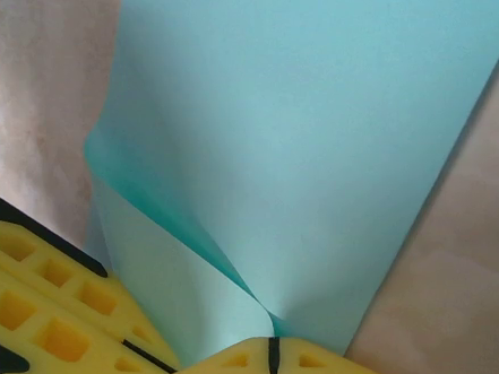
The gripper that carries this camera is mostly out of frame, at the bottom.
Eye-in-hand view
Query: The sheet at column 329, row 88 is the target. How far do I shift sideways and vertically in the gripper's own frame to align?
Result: Move 1.0 cm right and 5.4 cm up.
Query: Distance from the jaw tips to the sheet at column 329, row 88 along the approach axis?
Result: Estimated 1.4 cm.
